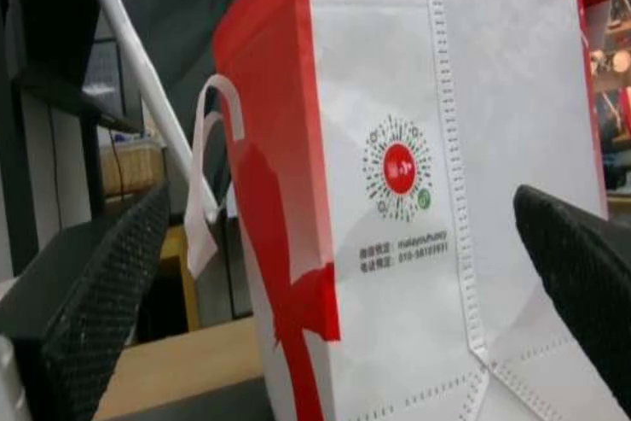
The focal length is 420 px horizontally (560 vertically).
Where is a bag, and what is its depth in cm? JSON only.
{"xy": [402, 83], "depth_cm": 23.8}
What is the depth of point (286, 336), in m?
0.27
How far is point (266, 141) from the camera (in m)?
0.27
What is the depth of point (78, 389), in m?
0.08
